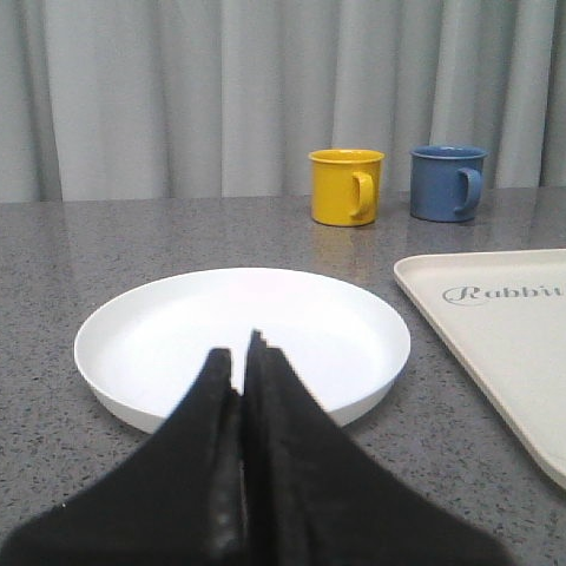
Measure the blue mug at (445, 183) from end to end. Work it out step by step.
True span ≈ 7.3 cm
Edges: (410, 183), (481, 183)
Span in the image = 481 - 410 = 71 px
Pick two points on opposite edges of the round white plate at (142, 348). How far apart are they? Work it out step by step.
True span ≈ 17.7 cm
Edges: (74, 354), (409, 341)
Span in the image = √((409 - 74)² + (354 - 341)²) = 335 px
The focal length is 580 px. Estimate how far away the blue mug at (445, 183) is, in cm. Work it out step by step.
Distance = focal length · true span / span in the image = 580 · 7.3 / 71 = 59.6 cm
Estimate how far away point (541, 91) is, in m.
0.705
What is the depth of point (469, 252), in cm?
45.0
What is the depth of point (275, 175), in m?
0.716
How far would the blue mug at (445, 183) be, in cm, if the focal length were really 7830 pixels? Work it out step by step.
Distance = focal length · true span / span in the image = 7830 · 7.3 / 71 = 805.1 cm
